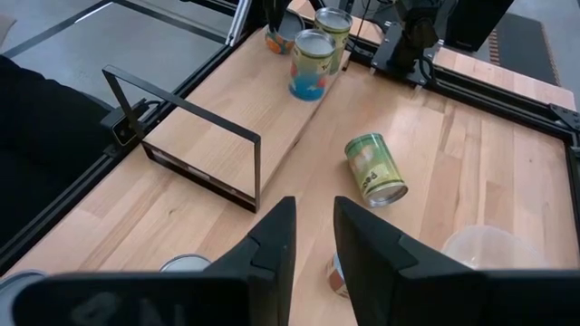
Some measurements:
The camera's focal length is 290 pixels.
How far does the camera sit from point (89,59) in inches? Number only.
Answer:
68.4
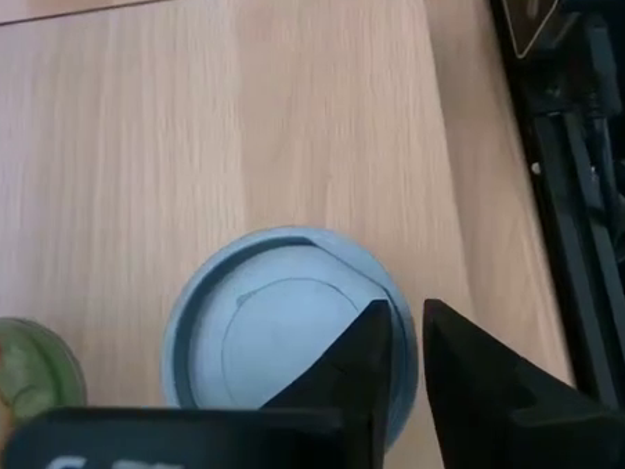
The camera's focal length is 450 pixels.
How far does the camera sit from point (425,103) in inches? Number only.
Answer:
6.0
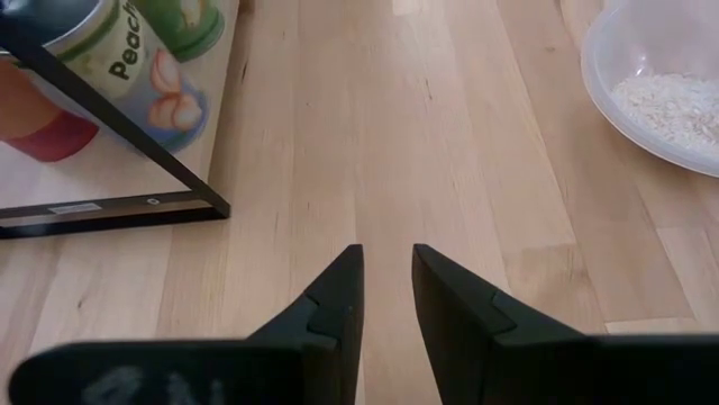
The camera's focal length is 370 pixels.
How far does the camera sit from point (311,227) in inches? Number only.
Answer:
10.3
